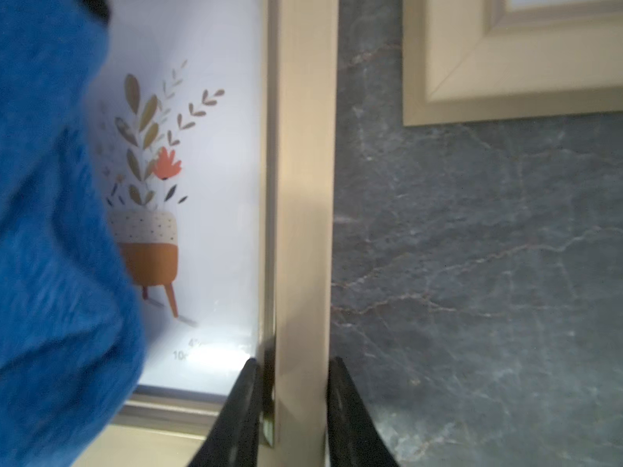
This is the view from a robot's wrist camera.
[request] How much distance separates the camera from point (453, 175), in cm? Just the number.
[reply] 9.6
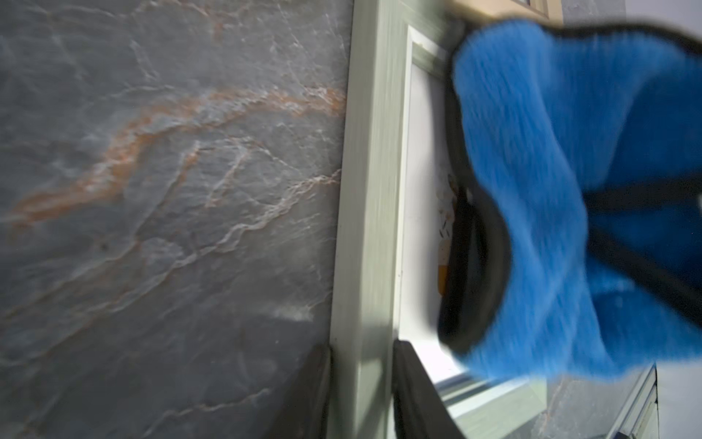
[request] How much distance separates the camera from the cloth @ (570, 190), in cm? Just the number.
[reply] 9.5
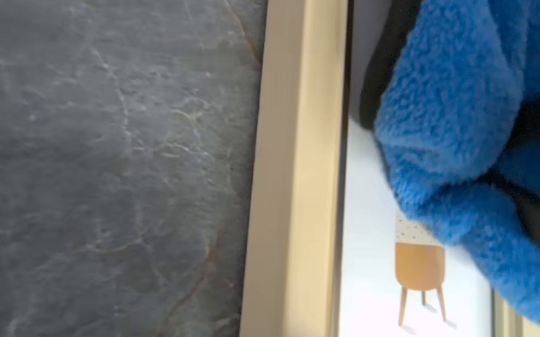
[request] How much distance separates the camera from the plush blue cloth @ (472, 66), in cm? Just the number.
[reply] 10.2
